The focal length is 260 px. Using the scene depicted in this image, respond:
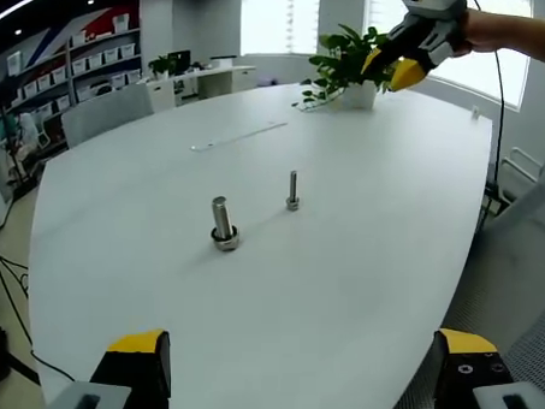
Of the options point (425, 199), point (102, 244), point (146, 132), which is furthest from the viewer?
point (146, 132)

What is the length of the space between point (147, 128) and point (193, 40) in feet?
13.895

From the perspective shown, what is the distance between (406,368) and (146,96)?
3.942 ft

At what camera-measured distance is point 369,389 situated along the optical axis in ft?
0.534

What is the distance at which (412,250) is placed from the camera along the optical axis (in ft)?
0.983

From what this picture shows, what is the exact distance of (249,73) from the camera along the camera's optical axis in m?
2.889

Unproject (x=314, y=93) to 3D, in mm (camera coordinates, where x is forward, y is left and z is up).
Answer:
(903, -153, 429)

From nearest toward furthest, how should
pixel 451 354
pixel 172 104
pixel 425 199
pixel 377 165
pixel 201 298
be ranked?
1. pixel 451 354
2. pixel 201 298
3. pixel 425 199
4. pixel 377 165
5. pixel 172 104

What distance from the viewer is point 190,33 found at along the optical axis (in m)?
3.721

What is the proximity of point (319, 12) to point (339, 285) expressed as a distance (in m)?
3.493

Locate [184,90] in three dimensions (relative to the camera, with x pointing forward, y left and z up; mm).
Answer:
(2895, 1132, 1458)

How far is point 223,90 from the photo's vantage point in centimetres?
286.9

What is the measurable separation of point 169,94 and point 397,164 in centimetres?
224.1

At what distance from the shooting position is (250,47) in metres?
3.479

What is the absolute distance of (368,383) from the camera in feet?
0.549

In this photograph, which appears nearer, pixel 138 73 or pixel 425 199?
pixel 425 199

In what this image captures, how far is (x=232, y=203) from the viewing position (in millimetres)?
393

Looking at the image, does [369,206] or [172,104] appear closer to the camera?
[369,206]

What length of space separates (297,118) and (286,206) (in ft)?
1.653

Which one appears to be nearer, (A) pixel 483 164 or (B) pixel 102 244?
(B) pixel 102 244

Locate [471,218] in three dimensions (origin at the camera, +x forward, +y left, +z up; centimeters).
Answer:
(35.7, -35.5, -1.7)

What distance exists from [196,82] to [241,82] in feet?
1.918

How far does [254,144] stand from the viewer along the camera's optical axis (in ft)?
1.955
